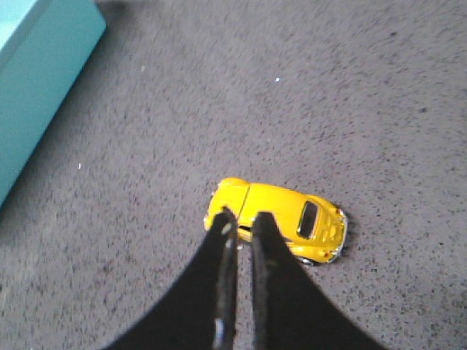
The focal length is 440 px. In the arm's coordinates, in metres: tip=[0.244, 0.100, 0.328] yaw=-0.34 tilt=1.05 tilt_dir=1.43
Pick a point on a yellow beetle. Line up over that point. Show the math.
Yellow beetle: at (312, 224)
Going straight down, the gripper lands: below the picture
Offset right in the picture ≈ -0.008 m
Offset up in the picture ≈ 0.084 m
Picture right, in the arm's axes = (cos(yaw), sin(yaw)) = (cos(-0.34), sin(-0.34)) = (0.943, -0.333)
Picture up, in the arm's axes = (-sin(yaw), cos(yaw)) = (0.333, 0.943)
Move = offset right · picture right + offset up · picture up = -0.008 · (0.943, -0.333) + 0.084 · (0.333, 0.943) = (0.020, 0.082) m
Goal = tip + move = (0.244, 0.100) + (0.020, 0.082) = (0.264, 0.182) m
Length of the move = √(0.020² + 0.082²) = 0.084 m
Already lined up (within 0.02 m)? 0.084 ≥ 0.02, so no
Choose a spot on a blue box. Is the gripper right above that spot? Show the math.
Blue box: at (26, 25)
Going straight down, the gripper lands: below the picture
Offset right in the picture ≈ -0.245 m
Offset up in the picture ≈ 0.298 m
Picture right, in the arm's axes = (cos(yaw), sin(yaw)) = (cos(-0.34), sin(-0.34)) = (0.943, -0.333)
Picture up, in the arm's axes = (-sin(yaw), cos(yaw)) = (0.333, 0.943)
Move = offset right · picture right + offset up · picture up = -0.245 · (0.943, -0.333) + 0.298 · (0.333, 0.943) = (-0.132, 0.363) m
Goal = tip + move = (0.244, 0.100) + (-0.132, 0.363) = (0.112, 0.463) m
Length of the move = √((-0.132)² + 0.363²) = 0.386 m
Lined up (within 0.02 m)? 0.386 ≥ 0.02, so no
